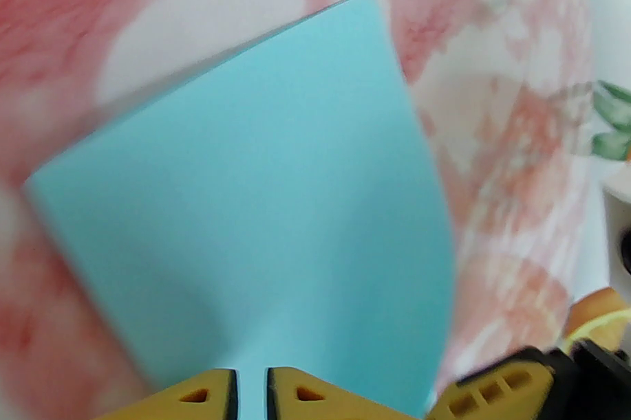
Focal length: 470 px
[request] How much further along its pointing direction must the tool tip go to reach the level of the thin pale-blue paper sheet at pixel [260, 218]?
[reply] About 23 millimeters, forward only.
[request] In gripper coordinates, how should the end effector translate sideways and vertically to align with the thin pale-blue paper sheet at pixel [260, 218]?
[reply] You'd move 9 millimeters to the right and 24 millimeters up.
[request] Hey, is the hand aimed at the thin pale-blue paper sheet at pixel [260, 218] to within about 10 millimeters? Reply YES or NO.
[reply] NO
